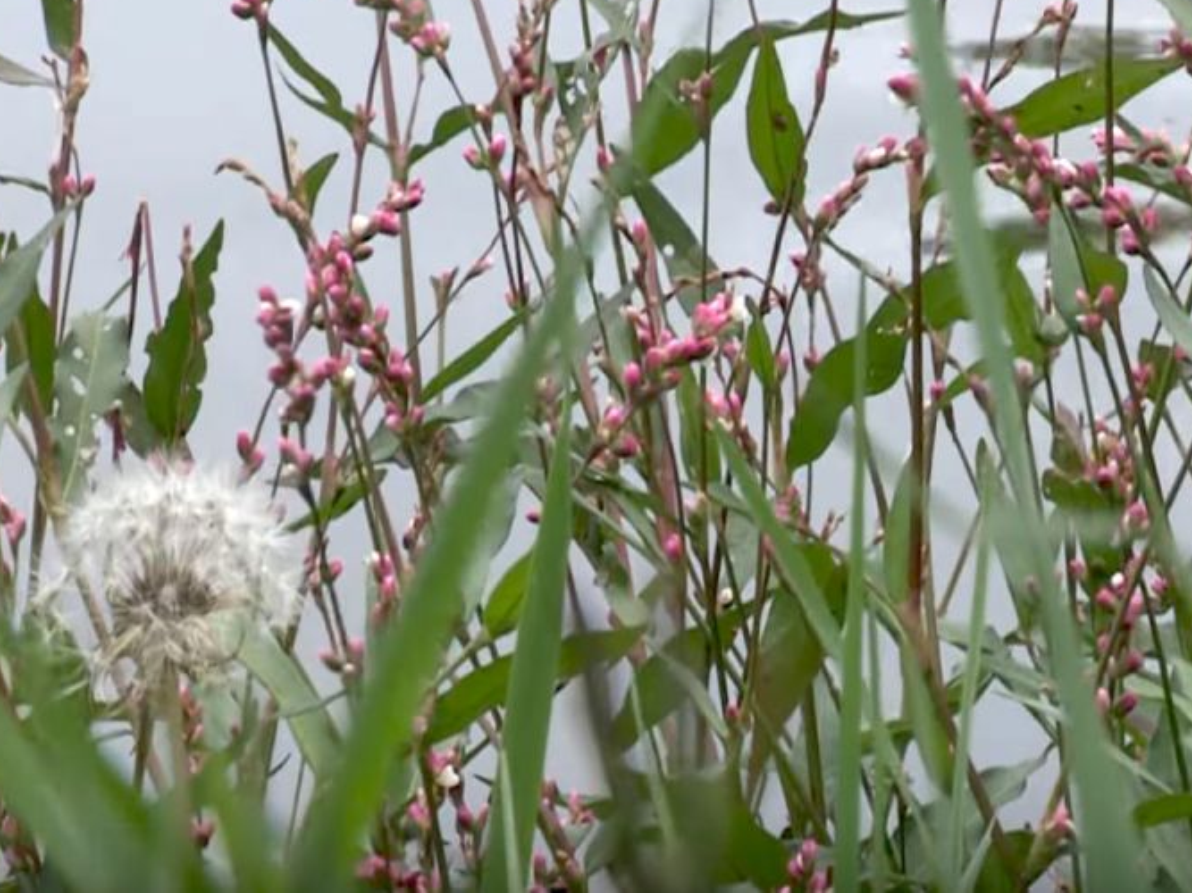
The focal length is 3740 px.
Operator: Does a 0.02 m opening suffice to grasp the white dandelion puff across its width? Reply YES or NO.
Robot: NO
